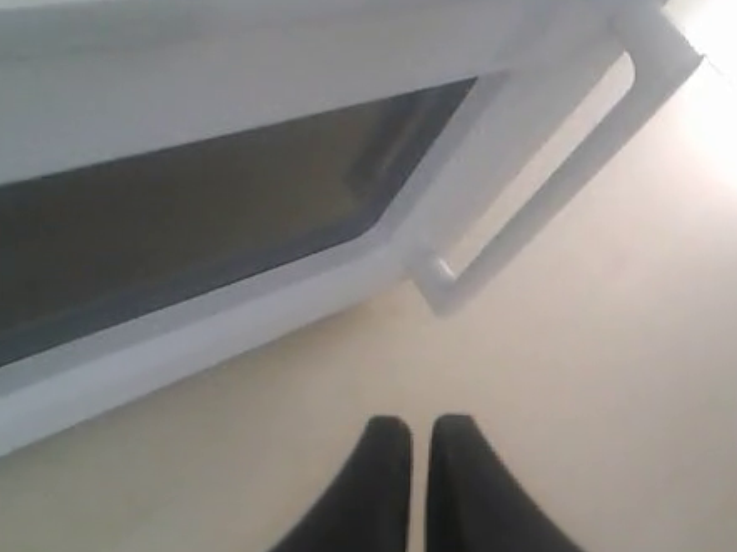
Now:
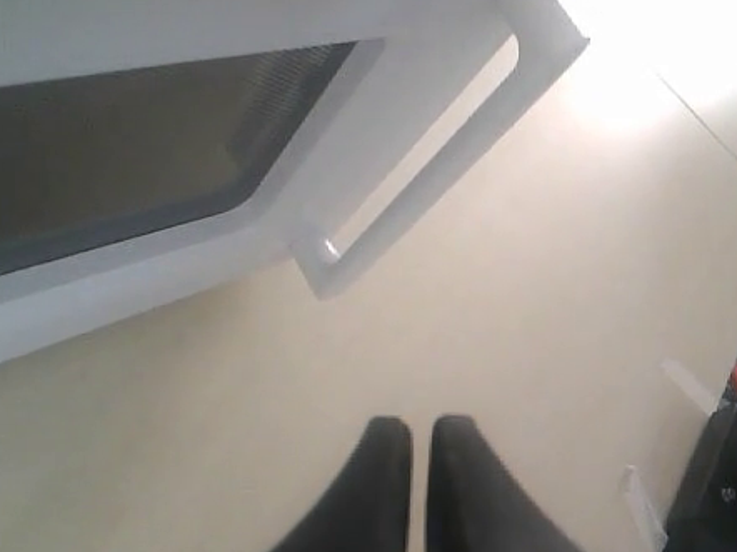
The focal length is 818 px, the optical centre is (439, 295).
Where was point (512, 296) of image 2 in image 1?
[650, 379]
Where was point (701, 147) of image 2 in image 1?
out of view
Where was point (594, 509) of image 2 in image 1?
out of view
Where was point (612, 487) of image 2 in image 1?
out of view
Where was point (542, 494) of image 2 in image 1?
out of view
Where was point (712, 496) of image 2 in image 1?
out of view
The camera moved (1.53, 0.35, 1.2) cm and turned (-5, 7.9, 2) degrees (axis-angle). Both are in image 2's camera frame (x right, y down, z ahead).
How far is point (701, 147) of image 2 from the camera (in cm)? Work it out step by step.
Match in image 1: out of view, so can't triangulate
Depth: about 77.3 cm
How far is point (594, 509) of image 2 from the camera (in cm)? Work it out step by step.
Match in image 1: out of view, so can't triangulate
Depth: about 49.6 cm
